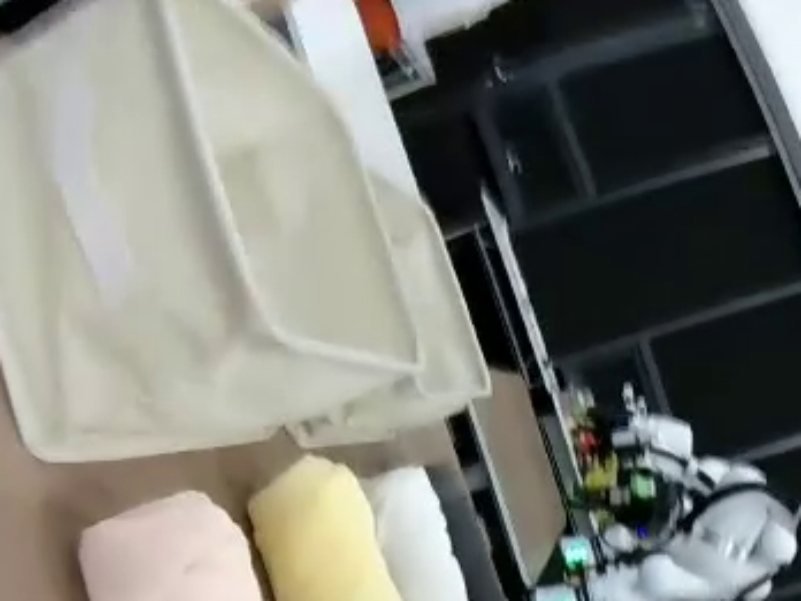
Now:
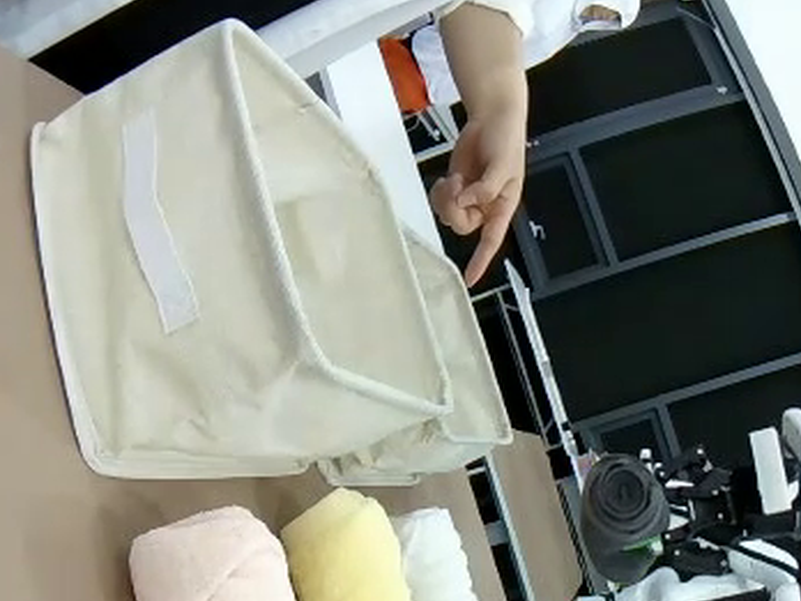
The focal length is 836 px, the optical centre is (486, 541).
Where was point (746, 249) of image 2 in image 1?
[728, 182]
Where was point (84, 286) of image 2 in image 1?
[17, 258]
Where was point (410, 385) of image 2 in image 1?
[378, 344]
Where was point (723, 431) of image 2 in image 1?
[706, 364]
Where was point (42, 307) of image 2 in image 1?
out of view
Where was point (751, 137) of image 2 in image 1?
[731, 69]
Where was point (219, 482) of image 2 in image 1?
[177, 456]
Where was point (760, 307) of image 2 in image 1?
[743, 241]
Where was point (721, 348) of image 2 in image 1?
[704, 282]
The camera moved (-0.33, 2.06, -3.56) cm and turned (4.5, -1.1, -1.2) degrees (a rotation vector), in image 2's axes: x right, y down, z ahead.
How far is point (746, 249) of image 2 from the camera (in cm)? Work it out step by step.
Match in image 1: (728, 182)
Lens distortion: too large to triangulate
Estimated depth ≈ 391.1 cm
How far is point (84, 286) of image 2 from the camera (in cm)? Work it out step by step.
Match in image 1: (17, 258)
Lens distortion: too large to triangulate
Estimated depth ≈ 38.5 cm
